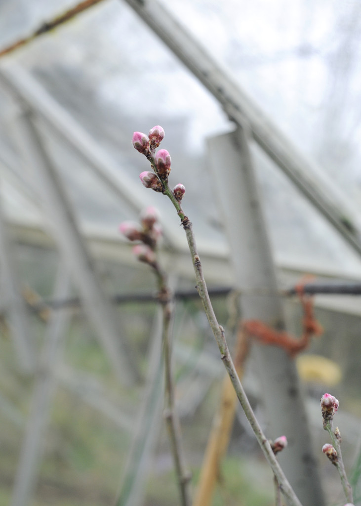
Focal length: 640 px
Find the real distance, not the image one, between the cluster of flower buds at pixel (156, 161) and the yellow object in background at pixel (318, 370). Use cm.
Looks like 61.1 cm.
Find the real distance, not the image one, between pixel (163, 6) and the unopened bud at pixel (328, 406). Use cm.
Looks like 39.4 cm.
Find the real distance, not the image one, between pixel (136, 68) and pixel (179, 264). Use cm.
Looks like 45.9 cm.
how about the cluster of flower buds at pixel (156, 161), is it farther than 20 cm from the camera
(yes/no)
yes
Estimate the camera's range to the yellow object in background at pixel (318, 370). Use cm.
That's 88.5 cm.
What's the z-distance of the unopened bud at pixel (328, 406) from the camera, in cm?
Roughly 35.3 cm from the viewpoint.
